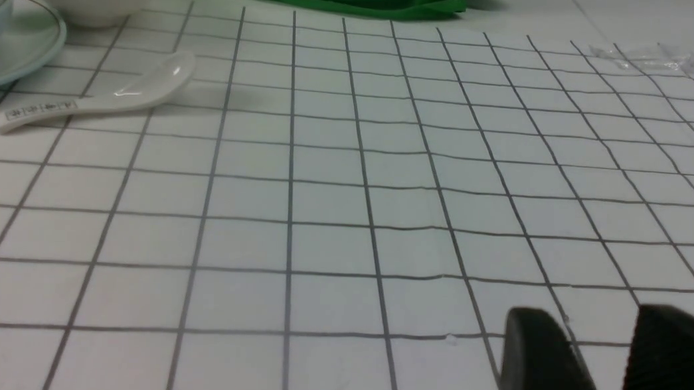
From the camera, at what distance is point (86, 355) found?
0.26 metres

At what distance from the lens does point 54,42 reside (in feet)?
1.44

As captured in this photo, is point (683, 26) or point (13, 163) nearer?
point (13, 163)

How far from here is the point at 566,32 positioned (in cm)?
61.3

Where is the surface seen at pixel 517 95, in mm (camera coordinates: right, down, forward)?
(141, -82, 494)

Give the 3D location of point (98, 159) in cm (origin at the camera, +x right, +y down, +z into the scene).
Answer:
(-14.6, -2.1, 36.4)

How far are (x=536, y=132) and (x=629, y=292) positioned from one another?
16.1 cm

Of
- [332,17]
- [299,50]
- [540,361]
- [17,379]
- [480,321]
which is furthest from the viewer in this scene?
[332,17]

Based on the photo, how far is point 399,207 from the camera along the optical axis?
1.179ft

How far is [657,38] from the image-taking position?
626mm

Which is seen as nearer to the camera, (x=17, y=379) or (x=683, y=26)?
(x=17, y=379)

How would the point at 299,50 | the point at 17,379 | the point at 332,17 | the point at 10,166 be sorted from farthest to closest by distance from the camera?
1. the point at 332,17
2. the point at 299,50
3. the point at 10,166
4. the point at 17,379

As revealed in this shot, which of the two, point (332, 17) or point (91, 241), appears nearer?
point (91, 241)

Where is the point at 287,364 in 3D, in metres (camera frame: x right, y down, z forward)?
(-0.026, 0.074, 0.265)

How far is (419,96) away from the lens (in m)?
0.47

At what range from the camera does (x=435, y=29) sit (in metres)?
0.58

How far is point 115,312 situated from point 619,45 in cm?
53.7

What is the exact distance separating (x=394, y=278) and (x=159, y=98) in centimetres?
20.6

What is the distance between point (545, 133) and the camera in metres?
0.45

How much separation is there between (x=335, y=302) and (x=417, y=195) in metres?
0.10

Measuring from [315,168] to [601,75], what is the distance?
0.31m

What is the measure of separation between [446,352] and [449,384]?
0.056ft

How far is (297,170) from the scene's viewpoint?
0.38 metres
